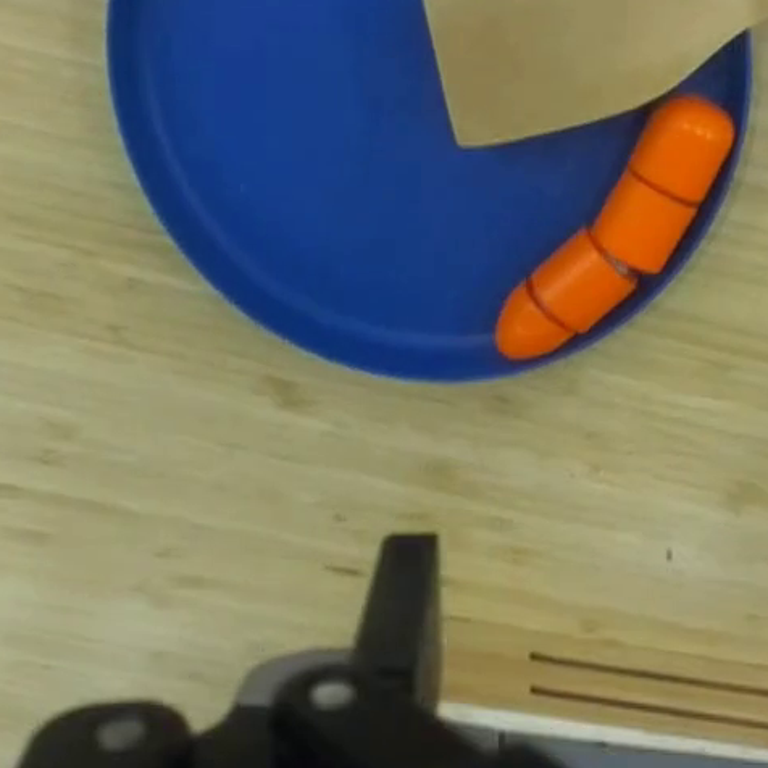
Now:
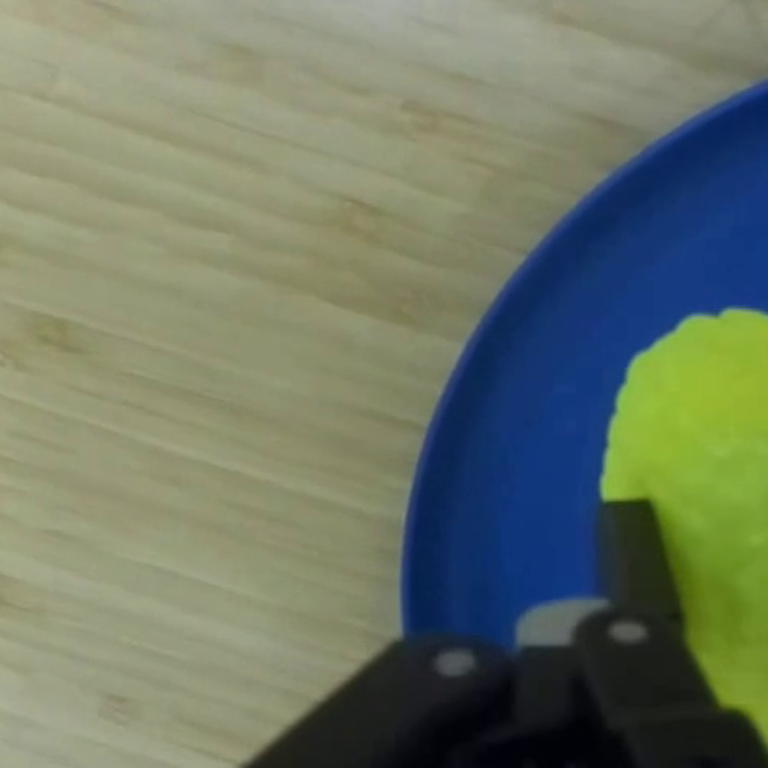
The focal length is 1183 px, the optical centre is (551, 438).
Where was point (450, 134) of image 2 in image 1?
out of view
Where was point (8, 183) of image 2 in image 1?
out of view
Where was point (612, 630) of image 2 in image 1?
on the gripper
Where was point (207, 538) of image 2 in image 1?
out of view
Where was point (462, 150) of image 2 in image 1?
out of view
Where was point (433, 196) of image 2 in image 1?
out of view
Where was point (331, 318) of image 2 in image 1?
out of view
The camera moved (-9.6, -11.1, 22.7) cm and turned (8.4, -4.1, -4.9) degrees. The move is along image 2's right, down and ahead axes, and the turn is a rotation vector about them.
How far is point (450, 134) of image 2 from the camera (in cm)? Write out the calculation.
Same point in image 1: out of view, so can't triangulate
Depth ≈ 24.9 cm
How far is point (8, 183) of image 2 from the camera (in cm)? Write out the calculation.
Same point in image 1: out of view, so can't triangulate
Depth ≈ 26.5 cm
